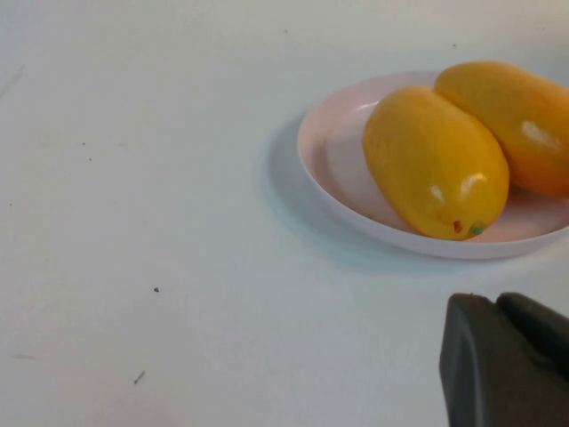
I need the width of the fruit at column 437, row 165.
(A) 22.7 cm
(B) 11.8 cm
(C) 43.4 cm
(D) 6.2 cm
Answer: D
Range to the fruit at column 437, row 165?
(A) 26.2 cm
(B) 16.9 cm
Answer: A
camera to the pink plate at column 534, row 220 distance pls
(A) 14.5 cm
(B) 29.4 cm
(C) 59.5 cm
Answer: B
